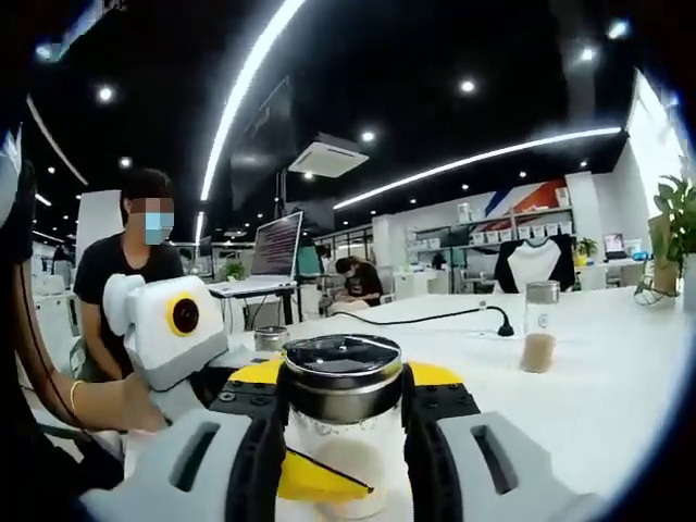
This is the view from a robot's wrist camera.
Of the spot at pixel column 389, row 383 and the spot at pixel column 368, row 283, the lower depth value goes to the spot at pixel column 389, row 383.
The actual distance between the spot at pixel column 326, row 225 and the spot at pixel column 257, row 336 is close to 188 centimeters.
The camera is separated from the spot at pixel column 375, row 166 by 417 centimeters.
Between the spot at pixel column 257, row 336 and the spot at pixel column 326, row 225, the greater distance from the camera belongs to the spot at pixel column 326, row 225.
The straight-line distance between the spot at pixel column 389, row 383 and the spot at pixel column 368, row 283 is 245 centimeters.
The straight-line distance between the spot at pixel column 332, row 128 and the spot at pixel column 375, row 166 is 148 centimeters.
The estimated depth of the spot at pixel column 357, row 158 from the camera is 315 centimeters.
